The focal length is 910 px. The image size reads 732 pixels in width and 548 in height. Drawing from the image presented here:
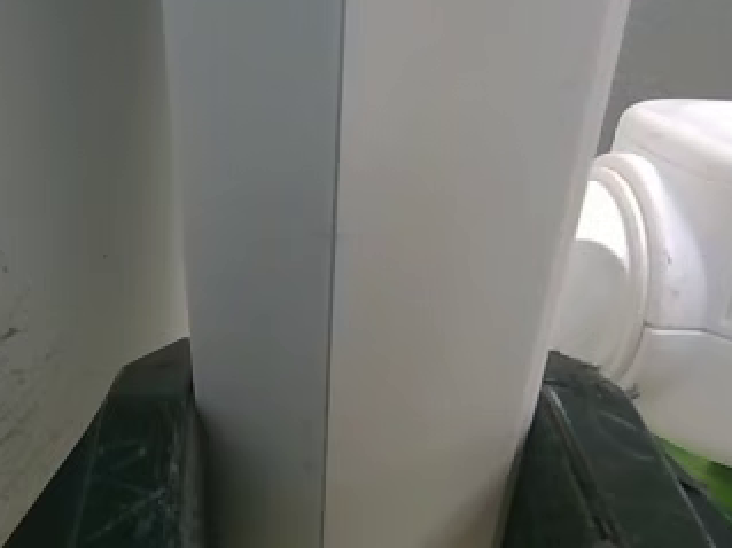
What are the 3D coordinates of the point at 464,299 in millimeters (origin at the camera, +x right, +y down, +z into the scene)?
(7, 2, 67)

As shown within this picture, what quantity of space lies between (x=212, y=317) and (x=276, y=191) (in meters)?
0.012

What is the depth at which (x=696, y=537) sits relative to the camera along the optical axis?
67mm

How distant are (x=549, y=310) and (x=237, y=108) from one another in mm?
28

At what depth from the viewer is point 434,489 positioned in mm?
77

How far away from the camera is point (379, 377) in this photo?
69mm

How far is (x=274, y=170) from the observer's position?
0.204ft

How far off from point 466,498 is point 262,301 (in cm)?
2.6

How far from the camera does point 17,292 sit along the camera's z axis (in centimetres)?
10.4

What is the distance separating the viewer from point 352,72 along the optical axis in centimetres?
5.9

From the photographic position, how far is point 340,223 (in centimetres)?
6.3

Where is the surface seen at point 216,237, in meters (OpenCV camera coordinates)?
(-0.011, -0.003, 0.065)

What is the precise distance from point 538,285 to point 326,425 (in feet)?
0.063

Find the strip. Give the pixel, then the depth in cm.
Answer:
[407,202], 6.3 cm

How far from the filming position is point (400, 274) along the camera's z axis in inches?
2.55
